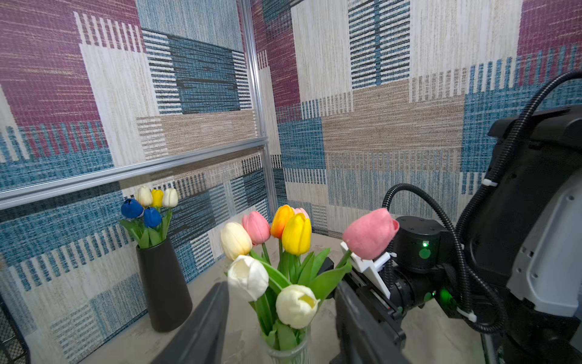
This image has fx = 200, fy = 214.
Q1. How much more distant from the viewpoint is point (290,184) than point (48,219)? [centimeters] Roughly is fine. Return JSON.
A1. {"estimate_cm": 50}

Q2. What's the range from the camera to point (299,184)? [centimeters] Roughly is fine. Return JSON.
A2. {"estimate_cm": 92}

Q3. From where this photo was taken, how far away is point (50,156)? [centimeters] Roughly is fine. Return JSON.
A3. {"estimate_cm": 44}

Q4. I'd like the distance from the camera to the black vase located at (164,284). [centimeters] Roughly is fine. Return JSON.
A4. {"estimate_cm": 49}

